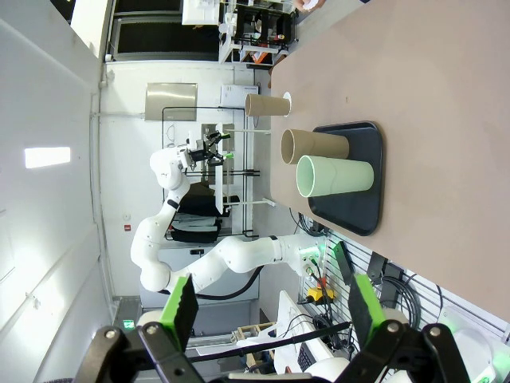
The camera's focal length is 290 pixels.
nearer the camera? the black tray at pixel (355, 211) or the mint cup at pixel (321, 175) mint cup
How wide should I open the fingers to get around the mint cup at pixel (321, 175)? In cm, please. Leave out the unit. 7.2
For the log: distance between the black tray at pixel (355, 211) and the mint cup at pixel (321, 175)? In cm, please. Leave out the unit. 19.1
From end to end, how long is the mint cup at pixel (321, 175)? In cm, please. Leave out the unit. 17.4
